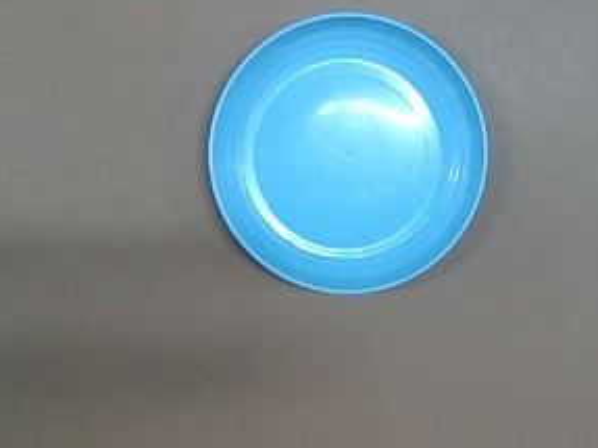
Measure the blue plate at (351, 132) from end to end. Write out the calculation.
Real span ≈ 19.8 cm
Edge pixels: (347, 13), (347, 292)
Apparent span = 292 - 13 = 279 px
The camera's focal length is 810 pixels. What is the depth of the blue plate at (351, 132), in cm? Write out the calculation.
Depth = focal length × real span / apparent span = 810 × 19.8 / 279 = 57.5 cm
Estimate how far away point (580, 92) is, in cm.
59.0
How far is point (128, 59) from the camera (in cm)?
58.2
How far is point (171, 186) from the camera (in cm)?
59.5
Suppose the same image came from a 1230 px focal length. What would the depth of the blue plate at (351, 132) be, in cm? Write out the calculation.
Depth = focal length × real span / apparent span = 1230 × 19.8 / 279 = 87.3 cm
